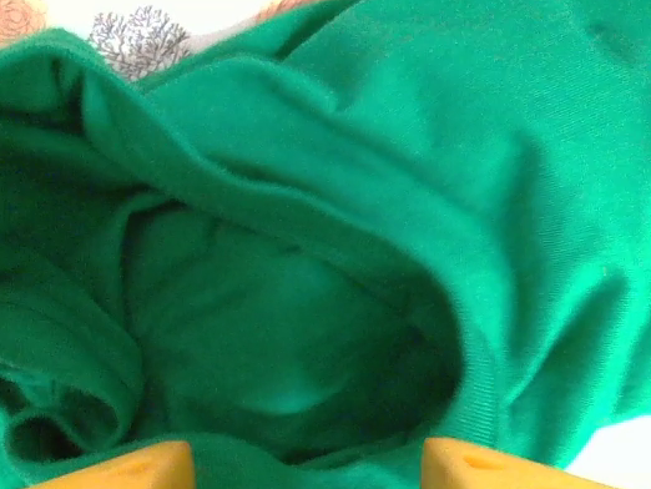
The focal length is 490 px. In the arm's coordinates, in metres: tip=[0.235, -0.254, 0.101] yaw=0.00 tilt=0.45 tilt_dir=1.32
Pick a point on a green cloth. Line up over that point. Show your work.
Green cloth: at (392, 220)
Where the gripper would land: (284, 392)
Gap right in the picture ≈ 0.032 m
Gap up in the picture ≈ 0.052 m
Picture right, in the arm's axes = (cos(yaw), sin(yaw)) = (cos(0.00), sin(0.00)) = (1.000, 0.000)
Picture up, in the arm's axes = (-sin(yaw), cos(yaw)) = (0.000, 1.000)
Move = gap right * picture right + gap up * picture up = 0.032 * (1.000, 0.000) + 0.052 * (0.000, 1.000) = (0.032, 0.052) m
Target = tip + move = (0.235, -0.254) + (0.032, 0.052) = (0.267, -0.202) m
Length of the move = sqrt(0.032^2 + 0.052^2) = 0.061 m
Already lined up (within 0.02 m)? 0.061 >= 0.02, so no
